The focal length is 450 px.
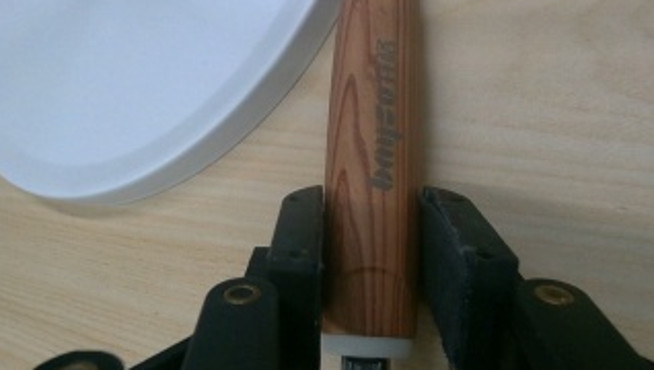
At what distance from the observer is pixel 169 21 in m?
0.160

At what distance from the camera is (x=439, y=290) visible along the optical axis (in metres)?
0.080

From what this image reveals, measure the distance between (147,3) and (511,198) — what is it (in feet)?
0.476

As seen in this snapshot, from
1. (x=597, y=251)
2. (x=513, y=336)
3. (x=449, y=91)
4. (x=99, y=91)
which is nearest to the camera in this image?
(x=513, y=336)

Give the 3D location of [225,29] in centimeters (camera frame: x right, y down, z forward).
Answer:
(-3.3, -5.0, 14.6)

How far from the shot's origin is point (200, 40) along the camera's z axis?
0.494 feet

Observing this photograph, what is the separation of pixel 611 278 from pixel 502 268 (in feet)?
0.152

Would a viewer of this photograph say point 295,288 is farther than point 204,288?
No

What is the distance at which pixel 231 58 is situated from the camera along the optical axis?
0.465ft

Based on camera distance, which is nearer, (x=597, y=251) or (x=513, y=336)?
(x=513, y=336)

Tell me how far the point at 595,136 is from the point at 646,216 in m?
0.021

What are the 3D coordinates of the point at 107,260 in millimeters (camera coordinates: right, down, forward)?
(-79, 27, 161)

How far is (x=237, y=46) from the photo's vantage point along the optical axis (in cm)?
14.2

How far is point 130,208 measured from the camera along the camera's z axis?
0.530ft

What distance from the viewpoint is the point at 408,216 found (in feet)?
0.290

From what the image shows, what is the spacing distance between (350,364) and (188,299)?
7.7 centimetres

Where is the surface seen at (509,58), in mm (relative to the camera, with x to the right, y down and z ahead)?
(47, -33, 115)

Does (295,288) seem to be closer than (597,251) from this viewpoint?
Yes

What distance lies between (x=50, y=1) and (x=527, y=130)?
0.662 feet

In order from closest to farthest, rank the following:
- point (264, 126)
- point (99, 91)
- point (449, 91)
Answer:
point (449, 91) → point (264, 126) → point (99, 91)

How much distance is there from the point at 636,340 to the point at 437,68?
7.9 centimetres

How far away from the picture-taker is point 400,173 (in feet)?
0.290

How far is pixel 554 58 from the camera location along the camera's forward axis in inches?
4.33
